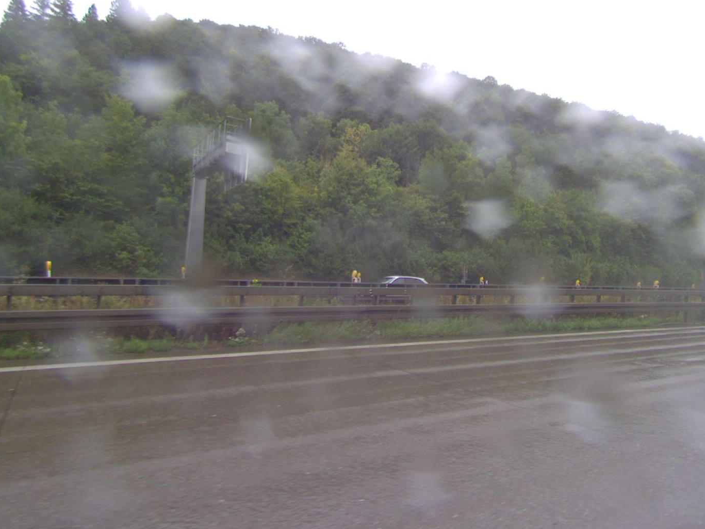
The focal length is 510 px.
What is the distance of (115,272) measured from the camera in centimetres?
3227

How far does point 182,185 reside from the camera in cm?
3556

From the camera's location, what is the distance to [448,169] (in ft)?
164

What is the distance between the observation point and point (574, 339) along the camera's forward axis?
48.8 ft

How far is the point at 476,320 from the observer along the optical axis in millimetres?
13121

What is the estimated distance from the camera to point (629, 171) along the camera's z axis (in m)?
62.4

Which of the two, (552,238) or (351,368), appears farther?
(552,238)

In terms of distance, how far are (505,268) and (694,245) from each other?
4075 centimetres

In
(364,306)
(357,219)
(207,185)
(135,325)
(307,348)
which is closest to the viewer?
(135,325)

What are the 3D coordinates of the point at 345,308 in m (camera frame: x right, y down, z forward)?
(-0.16, 1.02, 12.30)

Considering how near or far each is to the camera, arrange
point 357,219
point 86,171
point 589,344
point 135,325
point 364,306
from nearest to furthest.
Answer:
point 135,325
point 364,306
point 589,344
point 86,171
point 357,219

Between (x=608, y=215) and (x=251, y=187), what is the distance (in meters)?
42.6

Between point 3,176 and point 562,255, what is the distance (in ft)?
157

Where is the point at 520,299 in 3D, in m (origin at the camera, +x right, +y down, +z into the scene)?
(5.30, 1.06, 15.89)

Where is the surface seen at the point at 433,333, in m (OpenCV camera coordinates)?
(1.96, 1.59, 12.18)

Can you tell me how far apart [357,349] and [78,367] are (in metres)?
5.03

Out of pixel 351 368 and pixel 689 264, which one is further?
pixel 689 264

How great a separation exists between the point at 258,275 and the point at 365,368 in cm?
2629

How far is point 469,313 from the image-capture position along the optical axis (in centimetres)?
1313

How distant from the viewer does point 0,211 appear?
94.2 ft

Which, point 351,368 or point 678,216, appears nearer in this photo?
point 351,368

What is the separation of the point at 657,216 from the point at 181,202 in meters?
55.8

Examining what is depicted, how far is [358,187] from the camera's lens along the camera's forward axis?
41915mm
